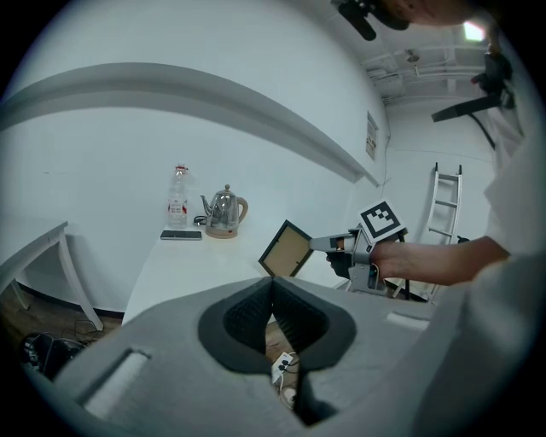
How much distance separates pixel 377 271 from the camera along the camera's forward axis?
0.178m

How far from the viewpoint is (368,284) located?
177 millimetres

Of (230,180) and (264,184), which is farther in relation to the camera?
(264,184)

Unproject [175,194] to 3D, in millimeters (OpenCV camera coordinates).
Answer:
(-441, -105, 500)

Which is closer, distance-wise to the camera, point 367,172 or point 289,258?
point 289,258

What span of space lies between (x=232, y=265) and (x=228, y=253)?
77mm

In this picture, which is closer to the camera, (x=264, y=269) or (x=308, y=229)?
(x=264, y=269)

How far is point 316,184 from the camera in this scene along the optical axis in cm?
105.8

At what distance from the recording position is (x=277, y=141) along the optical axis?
0.782 meters

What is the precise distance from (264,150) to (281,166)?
16.3 centimetres

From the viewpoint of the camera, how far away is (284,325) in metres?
0.086

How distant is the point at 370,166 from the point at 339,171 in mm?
516

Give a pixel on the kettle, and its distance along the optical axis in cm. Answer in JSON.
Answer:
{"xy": [225, 209], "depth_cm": 56.4}

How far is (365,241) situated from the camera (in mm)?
190

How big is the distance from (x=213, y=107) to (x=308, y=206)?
3.134ft

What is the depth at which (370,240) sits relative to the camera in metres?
0.181

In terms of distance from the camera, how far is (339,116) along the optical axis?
81.1 cm

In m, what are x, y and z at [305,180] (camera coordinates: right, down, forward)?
(0.265, -0.293, 0.985)
